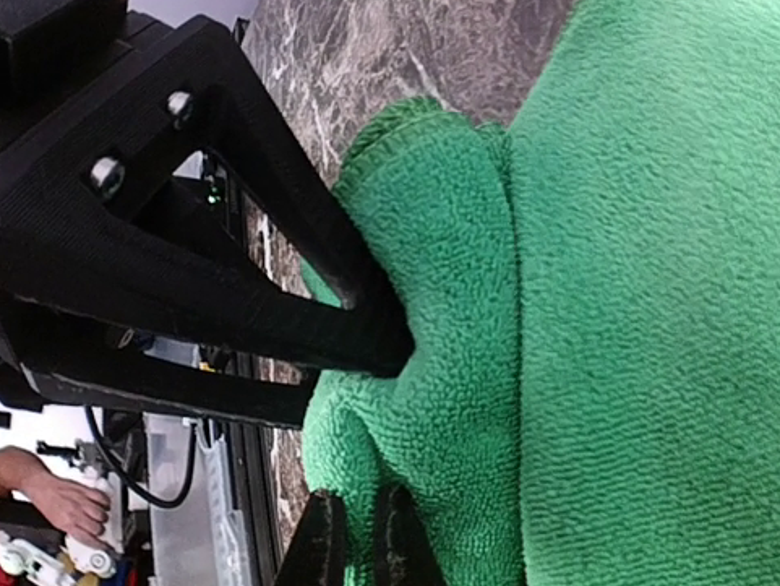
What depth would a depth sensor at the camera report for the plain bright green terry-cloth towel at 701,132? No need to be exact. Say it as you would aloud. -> seven centimetres
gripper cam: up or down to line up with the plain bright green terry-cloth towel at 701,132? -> up
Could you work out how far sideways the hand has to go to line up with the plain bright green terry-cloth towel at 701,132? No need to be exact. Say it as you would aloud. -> five centimetres to the right
